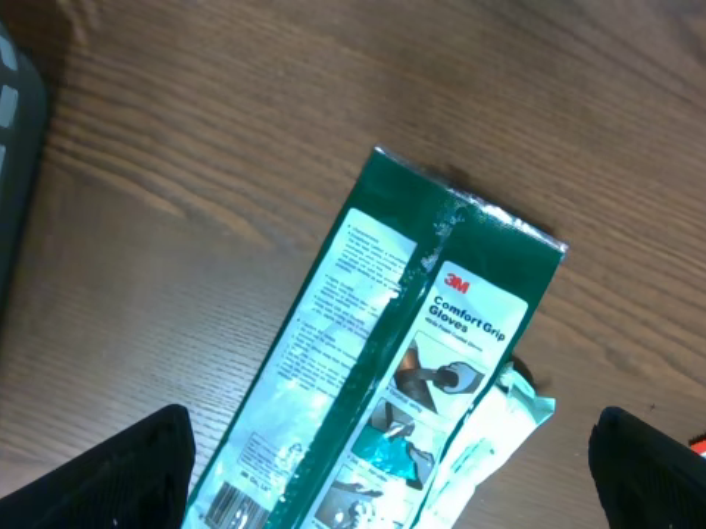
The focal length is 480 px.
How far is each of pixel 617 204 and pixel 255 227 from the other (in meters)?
0.247

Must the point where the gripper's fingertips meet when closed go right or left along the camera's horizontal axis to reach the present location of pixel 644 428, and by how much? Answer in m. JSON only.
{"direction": "right", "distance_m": 0.043}

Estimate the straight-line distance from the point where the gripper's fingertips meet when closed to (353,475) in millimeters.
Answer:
221

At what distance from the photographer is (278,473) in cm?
30.8

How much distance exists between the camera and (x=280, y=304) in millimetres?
322

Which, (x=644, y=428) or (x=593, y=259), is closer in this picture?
(x=644, y=428)

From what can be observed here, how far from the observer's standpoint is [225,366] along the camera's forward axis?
324 mm

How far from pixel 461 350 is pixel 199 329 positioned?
17.1 cm

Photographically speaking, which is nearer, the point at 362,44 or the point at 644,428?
the point at 644,428

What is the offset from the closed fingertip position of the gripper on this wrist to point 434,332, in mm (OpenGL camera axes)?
(44, -8, -197)

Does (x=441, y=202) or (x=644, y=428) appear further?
(x=441, y=202)

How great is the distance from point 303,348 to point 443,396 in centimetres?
9.3

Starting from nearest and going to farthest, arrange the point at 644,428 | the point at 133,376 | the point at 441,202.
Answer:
the point at 644,428
the point at 441,202
the point at 133,376

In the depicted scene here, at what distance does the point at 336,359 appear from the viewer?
1.004 feet

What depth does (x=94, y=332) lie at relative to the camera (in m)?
0.323

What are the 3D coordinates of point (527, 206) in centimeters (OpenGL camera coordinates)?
(11.9, 4.0, -31.8)

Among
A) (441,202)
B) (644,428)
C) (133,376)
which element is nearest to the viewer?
(644,428)

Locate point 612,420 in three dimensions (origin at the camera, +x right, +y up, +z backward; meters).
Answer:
(0.047, -0.029, -0.084)

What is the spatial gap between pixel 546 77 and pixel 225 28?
0.215m

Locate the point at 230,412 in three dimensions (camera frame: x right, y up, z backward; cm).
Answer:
(-8.1, -9.9, -32.5)

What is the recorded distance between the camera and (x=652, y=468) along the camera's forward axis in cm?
7.1

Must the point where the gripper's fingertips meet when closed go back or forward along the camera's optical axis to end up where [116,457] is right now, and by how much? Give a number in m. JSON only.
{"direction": "back", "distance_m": 0.018}

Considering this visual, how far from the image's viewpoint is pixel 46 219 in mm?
320

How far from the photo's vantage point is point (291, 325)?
12.41 inches

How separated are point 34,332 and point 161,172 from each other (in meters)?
0.133

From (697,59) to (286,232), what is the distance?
0.309 m

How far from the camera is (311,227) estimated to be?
319 millimetres
